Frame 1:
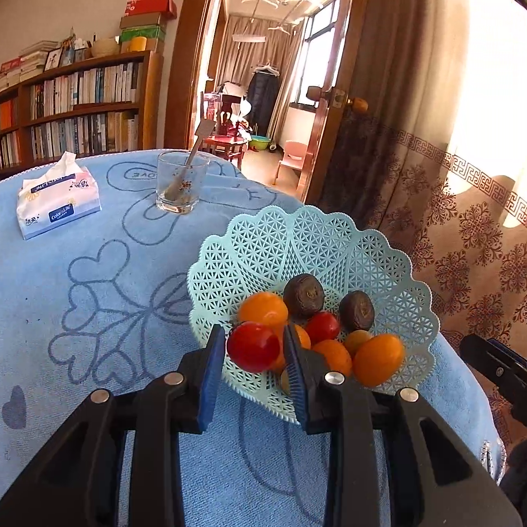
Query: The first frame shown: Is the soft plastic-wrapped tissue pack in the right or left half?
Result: Left
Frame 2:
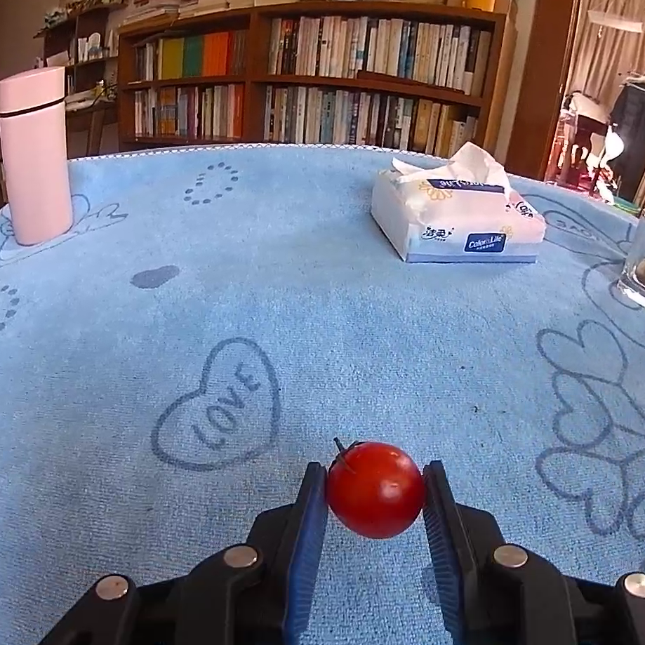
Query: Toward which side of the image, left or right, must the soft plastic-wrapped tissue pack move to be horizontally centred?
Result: Left
